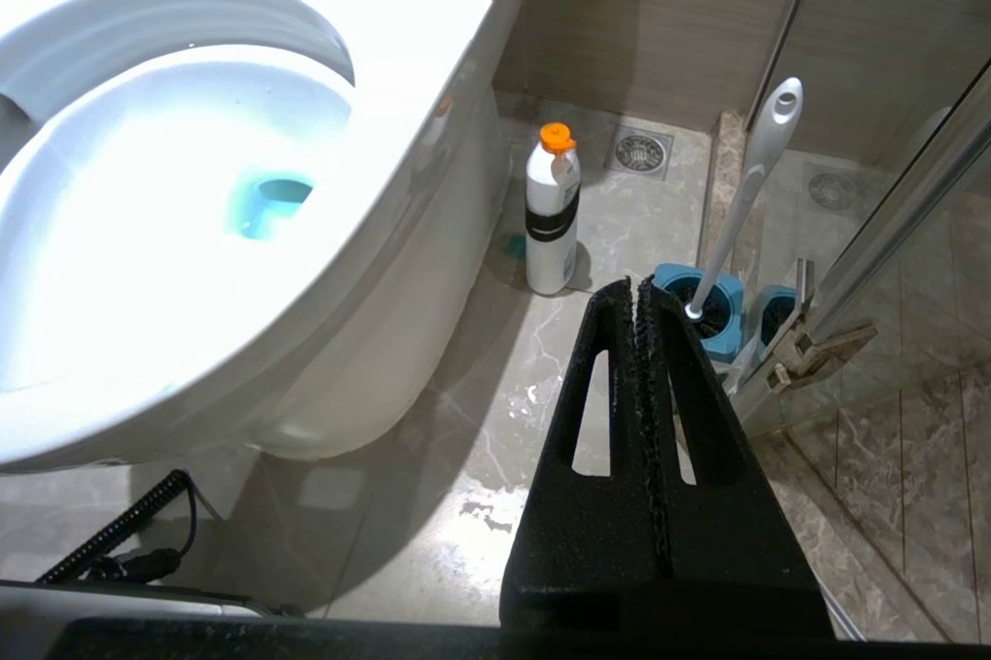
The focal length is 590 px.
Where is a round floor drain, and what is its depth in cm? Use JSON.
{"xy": [640, 149], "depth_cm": 92.6}
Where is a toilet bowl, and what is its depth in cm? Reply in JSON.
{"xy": [249, 149], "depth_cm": 57.7}
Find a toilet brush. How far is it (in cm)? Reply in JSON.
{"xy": [709, 291], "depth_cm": 58.0}
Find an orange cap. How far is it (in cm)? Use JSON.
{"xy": [555, 131], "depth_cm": 58.2}
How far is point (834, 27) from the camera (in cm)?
72.3
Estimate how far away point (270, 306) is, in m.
0.342
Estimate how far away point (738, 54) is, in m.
0.823
